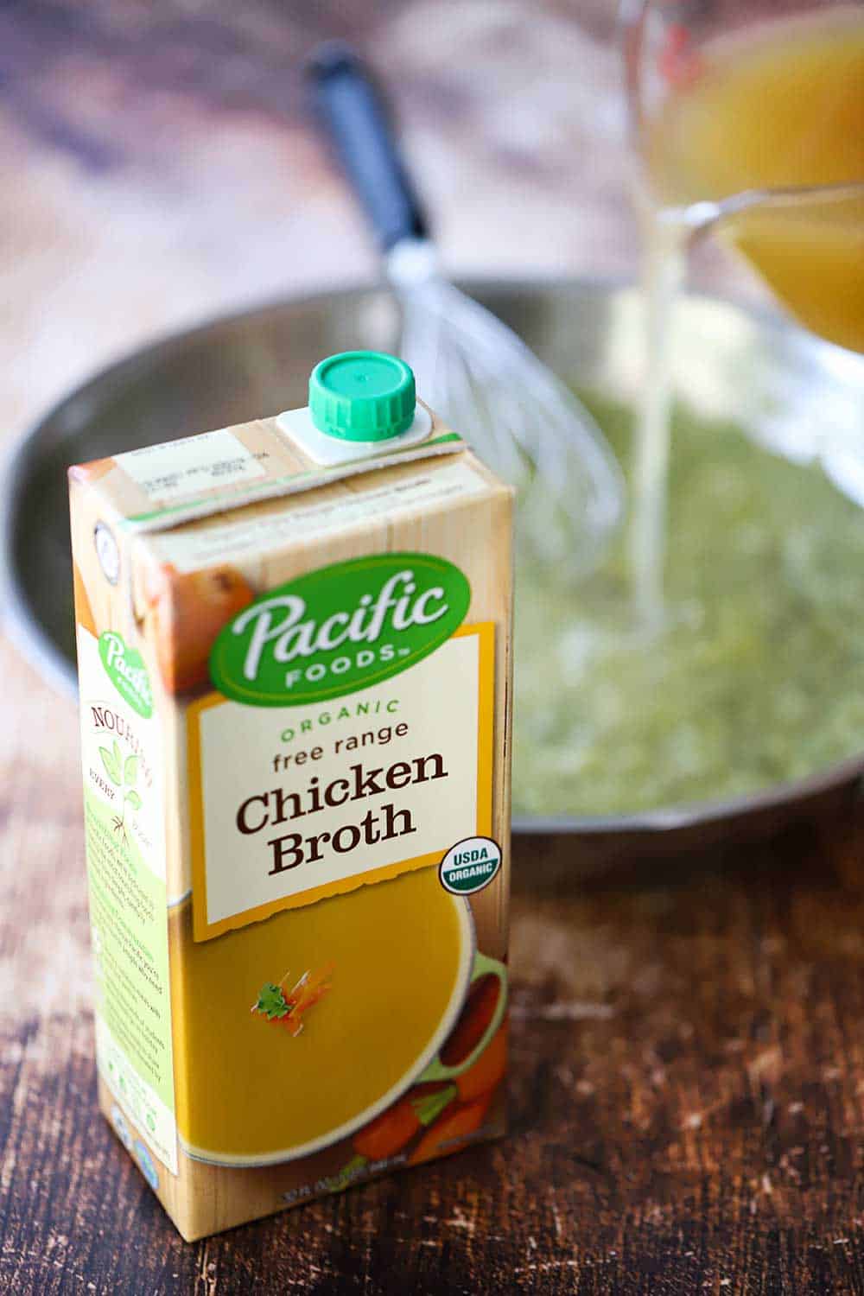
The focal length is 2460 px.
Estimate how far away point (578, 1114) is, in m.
0.699
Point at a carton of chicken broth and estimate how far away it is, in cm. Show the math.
Pixel: (297, 793)
Edge pixels: (290, 1202), (329, 359)
Span in the image = √((329 - 290)² + (1202 - 359)²) = 844 px
Actual span ≈ 20.5 cm
Depth = focal length × actual span / span in the image = 2460 × 20.5 / 844 = 59.8 cm
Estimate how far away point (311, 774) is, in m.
0.593
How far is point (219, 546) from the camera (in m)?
0.557
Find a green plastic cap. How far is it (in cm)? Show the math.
Pixel: (362, 396)
Edge pixels: (310, 394), (416, 398)
Span in the image = √((416 - 310)² + (398 - 394)²) = 106 px
Actual span ≈ 2.5 cm
Depth = focal length × actual span / span in the image = 2460 × 2.5 / 106 = 58.0 cm
